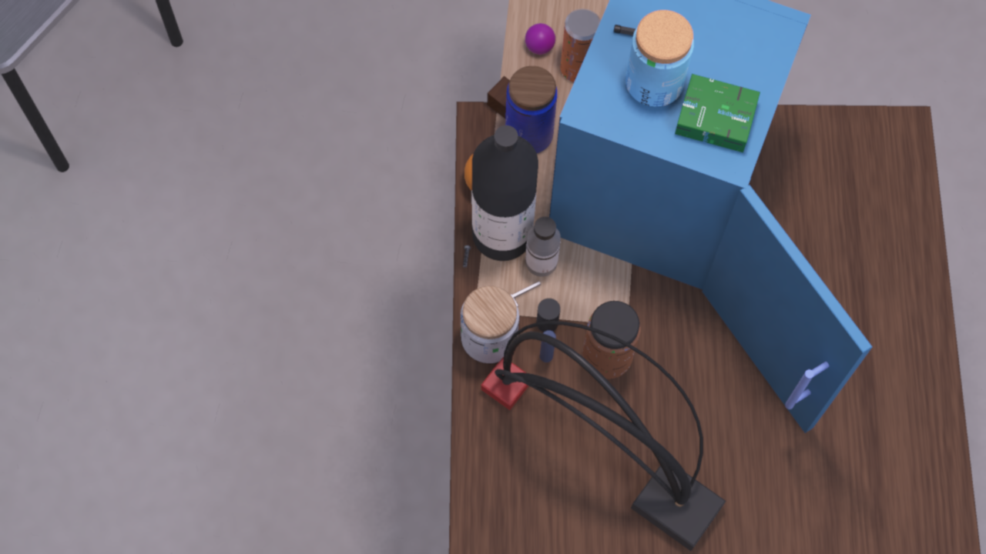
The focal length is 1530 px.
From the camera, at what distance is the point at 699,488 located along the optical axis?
205.3cm

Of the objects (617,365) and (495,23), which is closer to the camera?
(617,365)

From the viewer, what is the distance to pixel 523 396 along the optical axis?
2132 millimetres

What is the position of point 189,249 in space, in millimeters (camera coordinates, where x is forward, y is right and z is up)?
(3213, -638, 58)

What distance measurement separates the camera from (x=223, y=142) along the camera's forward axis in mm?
3307

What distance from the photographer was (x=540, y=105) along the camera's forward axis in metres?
2.132

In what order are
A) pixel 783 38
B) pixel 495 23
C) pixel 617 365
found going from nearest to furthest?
1. pixel 783 38
2. pixel 617 365
3. pixel 495 23

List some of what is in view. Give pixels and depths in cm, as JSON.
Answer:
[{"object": "bottle", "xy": [542, 247], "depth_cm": 210.8}, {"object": "box", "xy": [717, 113], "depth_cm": 187.5}]

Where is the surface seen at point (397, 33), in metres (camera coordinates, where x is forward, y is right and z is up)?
(3.411, -0.213, 0.545)

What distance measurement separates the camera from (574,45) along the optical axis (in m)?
2.213

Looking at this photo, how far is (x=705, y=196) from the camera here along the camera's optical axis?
75.96 inches

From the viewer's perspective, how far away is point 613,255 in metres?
2.203

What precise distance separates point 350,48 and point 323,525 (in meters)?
1.074

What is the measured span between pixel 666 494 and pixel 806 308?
13.55 inches

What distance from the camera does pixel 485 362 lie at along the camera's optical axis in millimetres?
2138

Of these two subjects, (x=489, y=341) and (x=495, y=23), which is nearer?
(x=489, y=341)

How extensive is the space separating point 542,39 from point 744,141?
1.728 feet

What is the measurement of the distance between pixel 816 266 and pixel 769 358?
199mm
